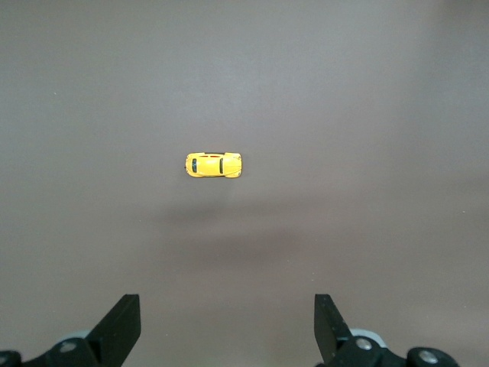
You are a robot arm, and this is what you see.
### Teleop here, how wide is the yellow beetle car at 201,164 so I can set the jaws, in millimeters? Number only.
46

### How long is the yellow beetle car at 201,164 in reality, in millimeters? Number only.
102

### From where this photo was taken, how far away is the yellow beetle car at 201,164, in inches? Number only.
21.4

